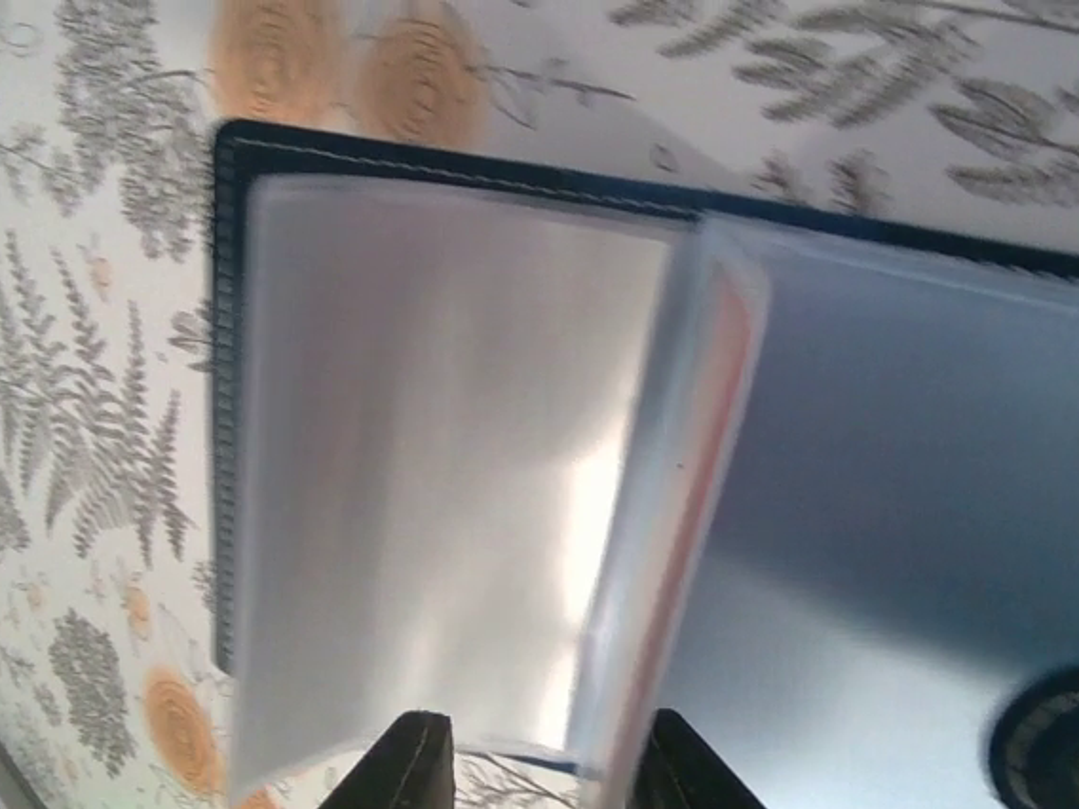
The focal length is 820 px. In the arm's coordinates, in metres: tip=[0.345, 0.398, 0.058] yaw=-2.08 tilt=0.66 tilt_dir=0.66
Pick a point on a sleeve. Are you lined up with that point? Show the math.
Sleeve: pixel (682, 511)
Going straight down, the gripper lands at: (706, 636)
Offset right in the picture ≈ -0.005 m
Offset up in the picture ≈ 0.019 m
Picture right, in the arm's axes = (cos(yaw), sin(yaw)) = (cos(-2.08), sin(-2.08)) = (-0.487, -0.873)
Picture up, in the arm's axes = (-sin(yaw), cos(yaw)) = (0.873, -0.487)
Move = offset right * picture right + offset up * picture up = -0.005 * (-0.487, -0.873) + 0.019 * (0.873, -0.487) = (0.019, -0.005) m
Goal = tip + move = (0.345, 0.398) + (0.019, -0.005) = (0.364, 0.393) m
Distance to move = sqrt(0.019^2 + (-0.005)^2) = 0.01965 m
Lined up (within 0.02 m)? 0.01965 < 0.02, so yes
